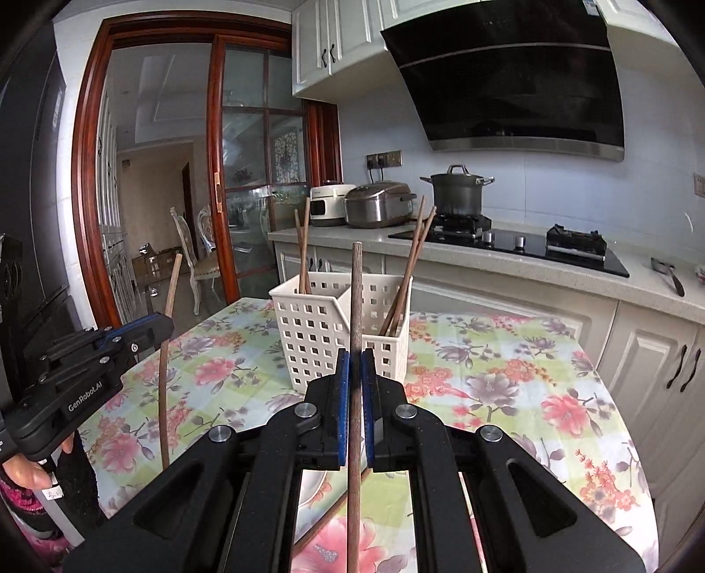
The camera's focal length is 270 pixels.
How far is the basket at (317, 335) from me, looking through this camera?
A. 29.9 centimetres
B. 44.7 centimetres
A. 29.9 centimetres
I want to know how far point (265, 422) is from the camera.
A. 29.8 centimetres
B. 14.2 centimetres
A. 29.8 centimetres
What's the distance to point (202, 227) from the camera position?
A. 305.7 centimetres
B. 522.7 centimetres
A. 305.7 centimetres
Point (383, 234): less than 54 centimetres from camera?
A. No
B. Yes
A. No
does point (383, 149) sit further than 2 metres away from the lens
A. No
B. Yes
A. No
